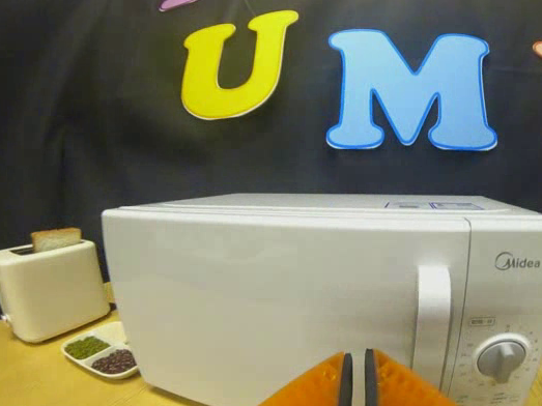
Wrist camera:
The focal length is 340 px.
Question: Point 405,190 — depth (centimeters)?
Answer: Approximately 60.5 cm

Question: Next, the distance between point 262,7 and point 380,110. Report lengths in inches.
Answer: Approximately 18.2 in

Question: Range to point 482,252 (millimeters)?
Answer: Approximately 170 mm

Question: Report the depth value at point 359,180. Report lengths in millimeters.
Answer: Approximately 640 mm

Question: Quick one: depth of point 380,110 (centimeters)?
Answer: Approximately 62.4 cm

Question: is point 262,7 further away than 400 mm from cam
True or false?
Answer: True

